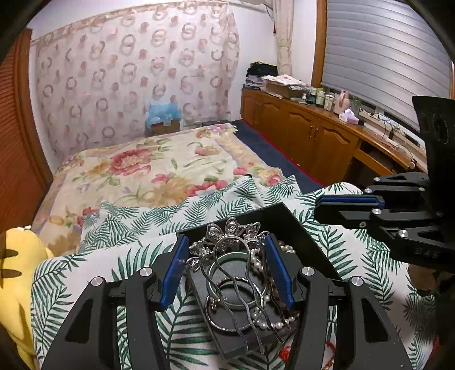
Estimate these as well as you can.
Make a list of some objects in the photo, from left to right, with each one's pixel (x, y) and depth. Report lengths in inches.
1. blue plastic bag: [157, 113]; 63.0 in
2. cardboard box: [160, 128]; 60.7 in
3. silver bracelet: [235, 256]; 7.8 in
4. pearl necklace: [258, 267]; 7.2 in
5. black jewelry box: [277, 219]; 8.1 in
6. cardboard box: [284, 91]; 54.1 in
7. wooden cabinet: [301, 125]; 52.7 in
8. wooden cabinet: [333, 147]; 44.0 in
9. pink vase: [342, 103]; 42.8 in
10. tissue box: [344, 117]; 40.0 in

